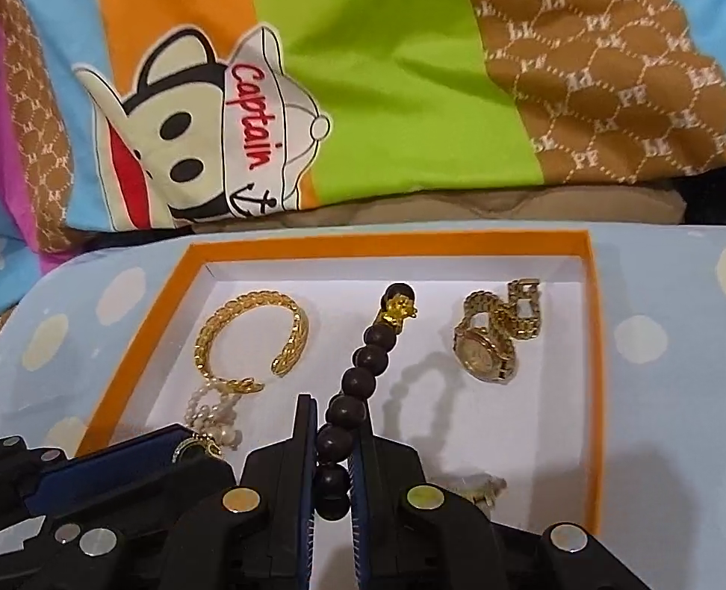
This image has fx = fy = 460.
How much farther off is the orange-rimmed white box at pixel (591, 362) than point (198, 488)?
Options: 1.8 inches | 1.0 inches
Answer:
1.8 inches
How much farther off is point (574, 187) than the gold watch at pixel (487, 347)?
Options: 3.6 inches | 1.9 inches
Answer:
3.6 inches
How much farther off is the bright striped cartoon blanket at pixel (367, 56) than point (94, 417)?
Options: 4.2 inches | 8.0 inches
Answer:
4.2 inches
